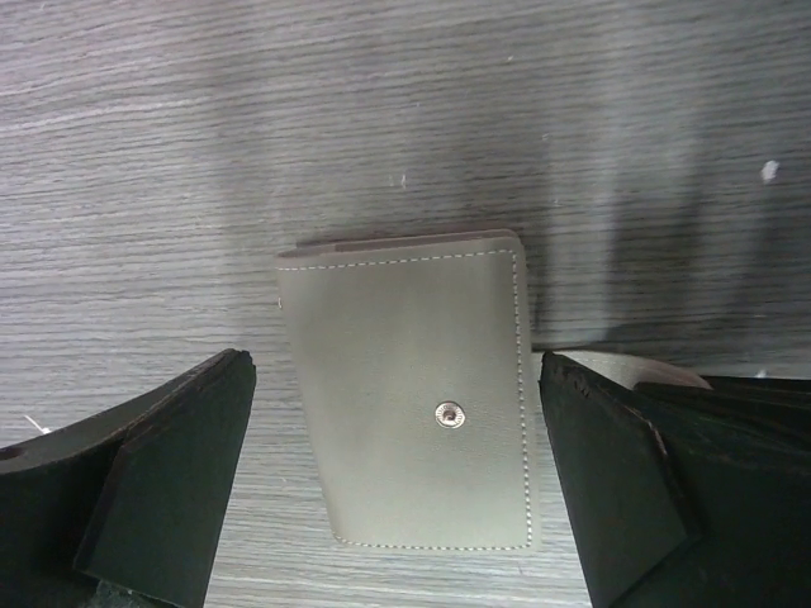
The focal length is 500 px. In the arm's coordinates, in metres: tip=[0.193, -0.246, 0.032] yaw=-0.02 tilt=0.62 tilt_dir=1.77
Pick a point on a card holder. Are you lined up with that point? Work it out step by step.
Card holder: pixel (409, 328)
Where the gripper would land if it went straight down: (395, 367)
Error right in the picture ≈ 0.004 m
Error up in the picture ≈ 0.012 m
Picture right, in the arm's axes = (cos(yaw), sin(yaw)) = (cos(-0.02), sin(-0.02)) = (1.000, -0.020)
Picture up, in the arm's axes = (-sin(yaw), cos(yaw)) = (0.020, 1.000)
Move = error right × picture right + error up × picture up = 0.004 × (1.000, -0.020) + 0.012 × (0.020, 1.000) = (0.004, 0.012) m
New position = tip + move = (0.193, -0.246) + (0.004, 0.012) = (0.197, -0.234) m
Length of the move = √(0.004² + 0.012²) = 0.013 m
Lined up (within 0.02 m)? 0.013 < 0.02, so yes
